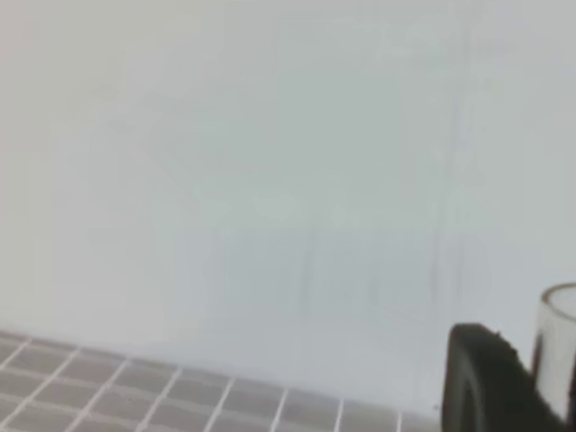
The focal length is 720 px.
What's the distance to the spot at (x=364, y=358) from the camera position? -> Depth: 60.8 centimetres.
Checking: how far is the spot at (x=364, y=358) from the spot at (x=298, y=203)? -> About 14.5 centimetres apart.
So how far is the spot at (x=483, y=157) from the spot at (x=43, y=286)? -> Around 40.1 centimetres.
Roughly how far is the spot at (x=460, y=125) from the spot at (x=198, y=427) in the actual scene? -> Approximately 30.5 centimetres.
camera to the spot at (x=460, y=125) distance pls -> Depth: 53.8 centimetres.
Tell me the distance from the viewpoint to the spot at (x=305, y=259). -> 59.3 centimetres or so.
